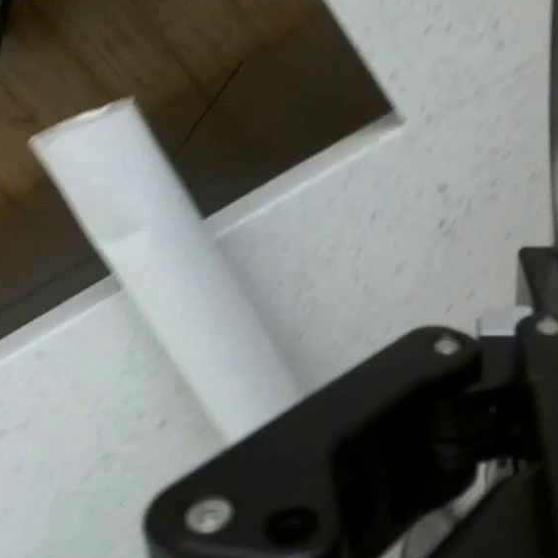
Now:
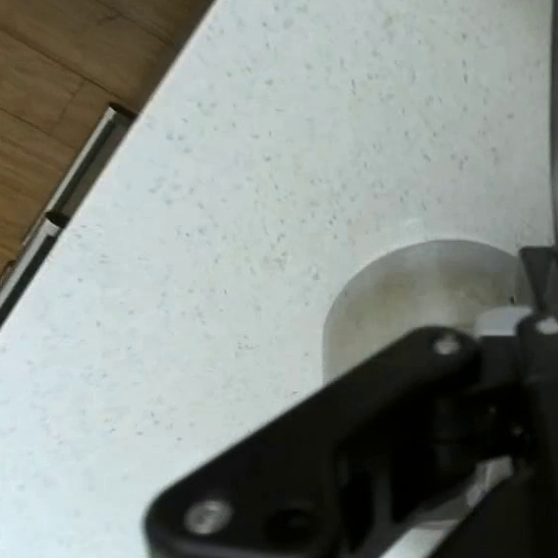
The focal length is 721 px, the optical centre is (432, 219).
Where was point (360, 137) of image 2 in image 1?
[47, 537]
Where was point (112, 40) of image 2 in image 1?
[16, 139]
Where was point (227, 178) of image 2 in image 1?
out of view
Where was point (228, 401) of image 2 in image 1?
out of view
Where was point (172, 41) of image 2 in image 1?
hidden
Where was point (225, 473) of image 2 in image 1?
on the gripper
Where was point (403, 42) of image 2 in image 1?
[111, 477]
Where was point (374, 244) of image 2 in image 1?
out of view
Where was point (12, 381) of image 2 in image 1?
out of view
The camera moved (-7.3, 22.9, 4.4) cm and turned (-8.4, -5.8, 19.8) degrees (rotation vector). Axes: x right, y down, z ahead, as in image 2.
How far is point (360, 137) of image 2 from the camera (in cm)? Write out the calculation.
In image 1: (47, 537)
Lens distortion: small
Without the rotation = (47, 537) rotated by (8.4, 5.8, -19.8) degrees = (253, 497)
Parallax in y = 497 - 137 = 360 px
Pixels from centre = 497 - 219 = 278 px
Depth = (focal length * move down - pixels from centre * move ahead) / parallax = (721 * 22.9 - 278 * 4.4) / 360 = (16510.9 - 1223.2) / 360 = 15287.7 / 360 = 42.5 cm
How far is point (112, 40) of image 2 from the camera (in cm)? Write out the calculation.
In image 1: (16, 139)
Lens distortion: small
Without the rotation = (16, 139) rotated by (8.4, 5.8, -19.8) degrees = (83, 168)
Parallax in y = 168 - 40 = 128 px
Pixels from centre = 168 - 219 = -51 px
Depth = (focal length * move down - pixels from centre * move ahead) / parallax = (721 * 22.9 - (-51) * 4.4) / 128 = (16510.9 - (-224.4)) / 128 = 16735.3 / 128 = 130.7 cm
